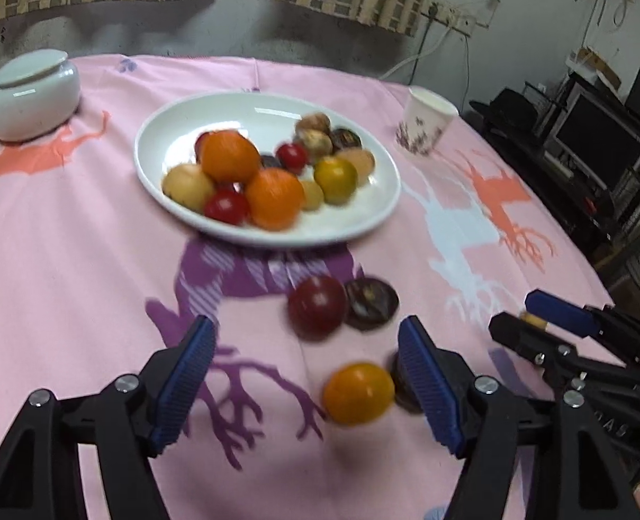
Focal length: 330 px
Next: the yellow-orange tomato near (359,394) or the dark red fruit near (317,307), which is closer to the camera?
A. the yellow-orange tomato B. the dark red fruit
A
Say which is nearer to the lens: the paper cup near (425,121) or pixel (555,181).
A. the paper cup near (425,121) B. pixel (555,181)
A
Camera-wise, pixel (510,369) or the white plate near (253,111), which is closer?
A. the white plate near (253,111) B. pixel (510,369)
B
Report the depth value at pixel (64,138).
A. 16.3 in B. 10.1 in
B
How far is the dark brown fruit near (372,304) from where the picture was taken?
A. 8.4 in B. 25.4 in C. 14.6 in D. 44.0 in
A
